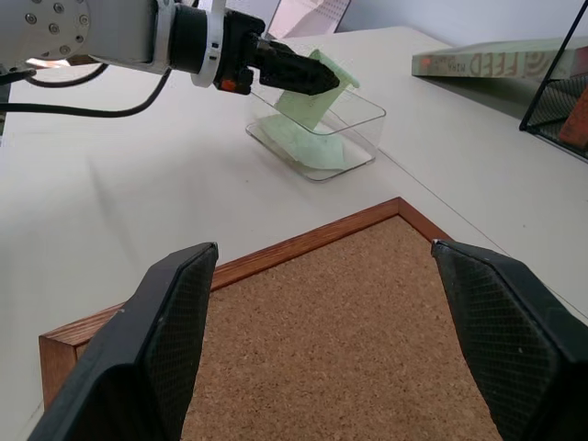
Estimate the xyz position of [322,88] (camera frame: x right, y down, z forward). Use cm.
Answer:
(3.3, -12.6, 33.5)

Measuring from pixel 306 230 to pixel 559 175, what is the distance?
1.069ft

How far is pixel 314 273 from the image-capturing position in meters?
0.26

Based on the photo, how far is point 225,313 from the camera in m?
0.23

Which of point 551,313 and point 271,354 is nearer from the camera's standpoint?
point 551,313

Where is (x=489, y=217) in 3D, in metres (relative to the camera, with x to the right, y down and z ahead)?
(0.198, -0.005, 0.348)

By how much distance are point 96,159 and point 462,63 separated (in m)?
0.53

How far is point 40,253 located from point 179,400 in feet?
0.86

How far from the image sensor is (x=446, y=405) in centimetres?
19.3

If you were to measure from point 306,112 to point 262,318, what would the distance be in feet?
0.72

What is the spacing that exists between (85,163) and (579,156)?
1.892 ft

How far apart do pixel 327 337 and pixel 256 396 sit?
0.06 metres

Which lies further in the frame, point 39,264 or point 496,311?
point 39,264

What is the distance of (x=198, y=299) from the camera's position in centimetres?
8.6

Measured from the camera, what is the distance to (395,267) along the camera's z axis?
266mm

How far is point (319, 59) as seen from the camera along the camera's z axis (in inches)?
13.00

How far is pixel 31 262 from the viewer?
0.27 m

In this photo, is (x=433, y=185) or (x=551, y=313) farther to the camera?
(x=433, y=185)

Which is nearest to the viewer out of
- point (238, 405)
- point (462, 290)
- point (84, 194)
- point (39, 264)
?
point (462, 290)

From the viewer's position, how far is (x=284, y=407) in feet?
0.62

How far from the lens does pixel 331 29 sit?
3.483 feet

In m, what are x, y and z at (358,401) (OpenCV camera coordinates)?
(0.039, 0.097, 0.193)

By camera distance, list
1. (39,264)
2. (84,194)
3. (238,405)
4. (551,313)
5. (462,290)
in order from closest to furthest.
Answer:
(551,313) < (462,290) < (238,405) < (39,264) < (84,194)
